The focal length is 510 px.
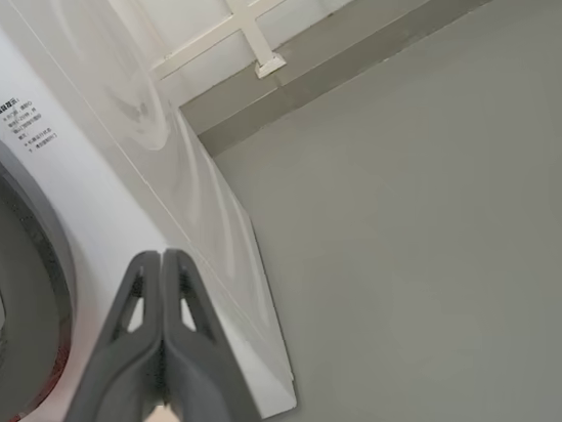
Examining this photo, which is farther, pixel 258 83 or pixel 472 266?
pixel 258 83

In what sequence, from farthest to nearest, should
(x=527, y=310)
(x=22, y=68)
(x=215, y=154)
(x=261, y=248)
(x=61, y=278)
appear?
(x=215, y=154) > (x=261, y=248) > (x=527, y=310) > (x=61, y=278) > (x=22, y=68)

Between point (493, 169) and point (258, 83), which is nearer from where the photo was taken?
point (493, 169)

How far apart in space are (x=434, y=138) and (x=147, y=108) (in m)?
0.531

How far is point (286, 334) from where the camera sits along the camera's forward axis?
0.758 meters

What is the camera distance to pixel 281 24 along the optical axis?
1.411m

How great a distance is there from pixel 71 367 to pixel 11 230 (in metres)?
0.213

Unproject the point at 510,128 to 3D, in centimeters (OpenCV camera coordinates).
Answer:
(34.3, -12.7, 89.8)

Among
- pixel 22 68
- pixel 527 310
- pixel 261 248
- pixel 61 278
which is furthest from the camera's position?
pixel 261 248

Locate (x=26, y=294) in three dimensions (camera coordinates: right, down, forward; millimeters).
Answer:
(-234, 78, 424)

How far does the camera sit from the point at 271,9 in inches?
54.88

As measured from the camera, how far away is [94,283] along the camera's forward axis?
477 millimetres

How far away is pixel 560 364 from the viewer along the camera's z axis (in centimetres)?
58.4

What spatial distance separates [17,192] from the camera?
37.4 cm

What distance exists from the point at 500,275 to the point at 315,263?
0.844ft

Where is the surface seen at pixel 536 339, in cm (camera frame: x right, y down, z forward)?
(26.3, 13.7, 61.3)

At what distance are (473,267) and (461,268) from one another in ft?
0.047

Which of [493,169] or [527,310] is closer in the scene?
[527,310]

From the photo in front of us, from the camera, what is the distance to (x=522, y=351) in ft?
2.000

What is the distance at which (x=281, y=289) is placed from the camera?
32.91 inches

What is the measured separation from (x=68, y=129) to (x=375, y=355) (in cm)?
47.7

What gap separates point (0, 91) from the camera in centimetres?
36.4

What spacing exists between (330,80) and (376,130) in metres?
0.266
